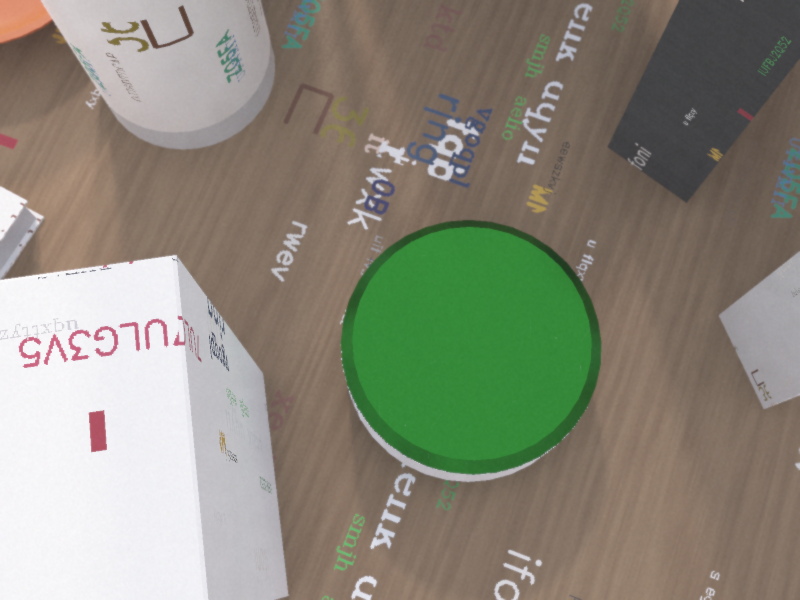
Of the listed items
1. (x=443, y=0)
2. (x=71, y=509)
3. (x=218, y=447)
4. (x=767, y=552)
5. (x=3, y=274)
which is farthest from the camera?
(x=443, y=0)

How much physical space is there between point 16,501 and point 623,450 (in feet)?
0.685

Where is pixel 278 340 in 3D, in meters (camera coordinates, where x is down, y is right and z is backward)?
(0.015, -0.044, -0.345)

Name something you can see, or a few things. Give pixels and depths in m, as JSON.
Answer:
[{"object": "can", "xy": [470, 350], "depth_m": 0.308}]

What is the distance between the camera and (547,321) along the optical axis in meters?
0.310

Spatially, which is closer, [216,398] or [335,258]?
[216,398]

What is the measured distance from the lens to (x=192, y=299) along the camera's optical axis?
0.729ft

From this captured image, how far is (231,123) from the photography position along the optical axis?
358 mm

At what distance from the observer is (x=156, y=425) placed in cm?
20.0

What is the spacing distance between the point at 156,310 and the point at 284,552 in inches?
5.74

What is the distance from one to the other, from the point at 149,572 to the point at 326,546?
0.139 m

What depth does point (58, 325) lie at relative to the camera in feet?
0.674

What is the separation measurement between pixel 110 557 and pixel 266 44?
0.215 m

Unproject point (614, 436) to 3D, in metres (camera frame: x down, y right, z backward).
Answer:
(0.048, 0.075, -0.335)

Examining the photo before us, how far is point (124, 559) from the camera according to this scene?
193 mm

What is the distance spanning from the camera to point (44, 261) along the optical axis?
0.353m

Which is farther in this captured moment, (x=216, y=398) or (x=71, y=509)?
(x=216, y=398)

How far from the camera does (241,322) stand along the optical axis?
347 millimetres
